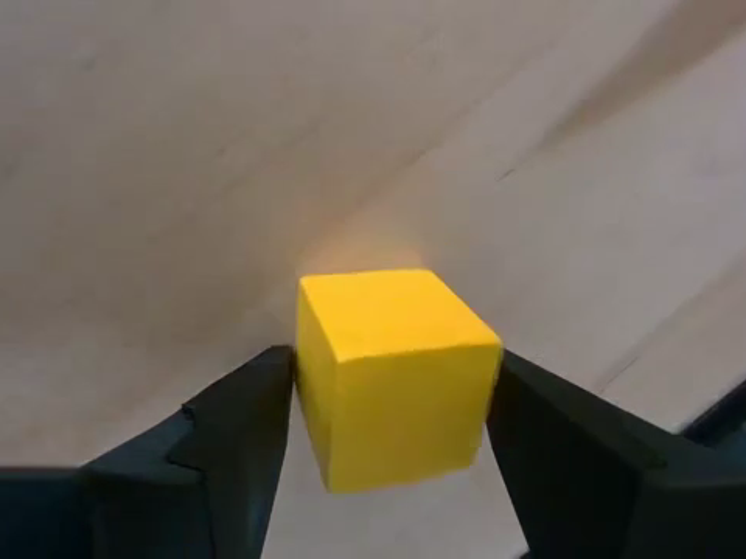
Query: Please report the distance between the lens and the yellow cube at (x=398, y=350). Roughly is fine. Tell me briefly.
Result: About 8 cm.
